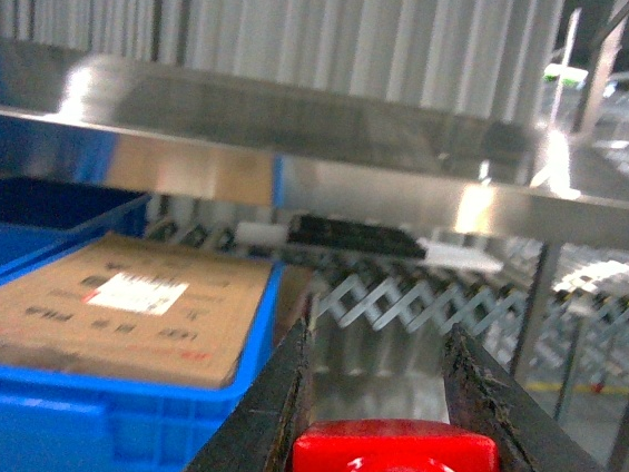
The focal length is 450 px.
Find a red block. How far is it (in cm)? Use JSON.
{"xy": [369, 453], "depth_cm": 6.8}
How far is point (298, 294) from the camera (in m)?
0.89
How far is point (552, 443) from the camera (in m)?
0.07
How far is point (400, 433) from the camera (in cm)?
7.0
